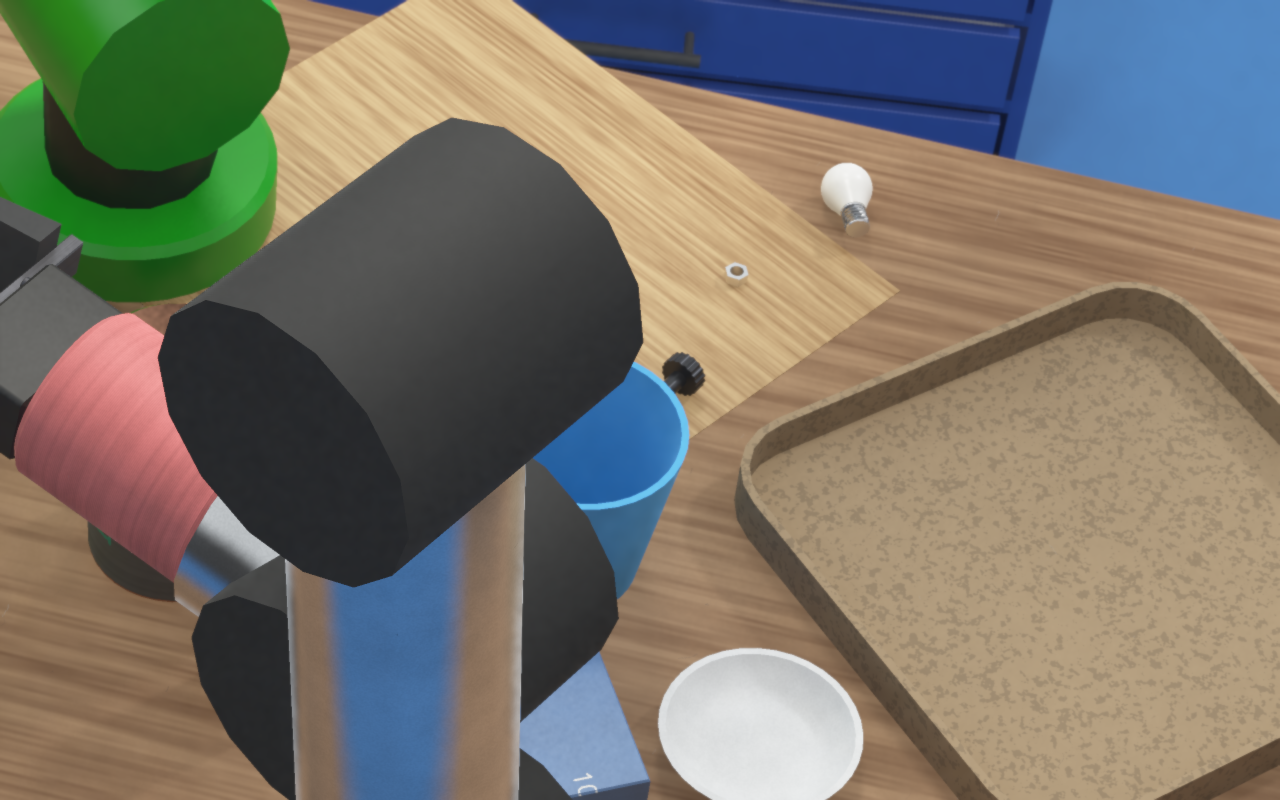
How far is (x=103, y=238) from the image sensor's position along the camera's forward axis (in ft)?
5.347

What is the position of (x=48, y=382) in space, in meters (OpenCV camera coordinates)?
(-0.198, -0.006, 1.242)

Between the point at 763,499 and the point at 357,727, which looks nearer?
the point at 357,727

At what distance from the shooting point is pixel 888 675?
152.8 cm

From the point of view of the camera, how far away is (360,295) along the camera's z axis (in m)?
1.045

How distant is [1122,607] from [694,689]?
0.644 ft

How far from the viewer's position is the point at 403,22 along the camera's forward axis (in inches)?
70.68

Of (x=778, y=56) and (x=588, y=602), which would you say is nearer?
(x=588, y=602)

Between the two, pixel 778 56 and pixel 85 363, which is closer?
pixel 85 363

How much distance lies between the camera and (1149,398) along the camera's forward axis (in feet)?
5.484

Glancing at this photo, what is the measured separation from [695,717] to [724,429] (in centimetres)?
16.6

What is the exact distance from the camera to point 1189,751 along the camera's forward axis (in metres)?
1.538

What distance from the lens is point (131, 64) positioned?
1551mm

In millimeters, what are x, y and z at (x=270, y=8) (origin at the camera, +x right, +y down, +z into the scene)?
(-156, -165, 1570)

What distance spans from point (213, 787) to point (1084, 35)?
6.306ft

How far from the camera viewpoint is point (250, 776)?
1486 millimetres

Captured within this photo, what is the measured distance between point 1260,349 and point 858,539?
233mm

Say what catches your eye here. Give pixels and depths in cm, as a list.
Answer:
- bowl (760, 727): 152.3 cm
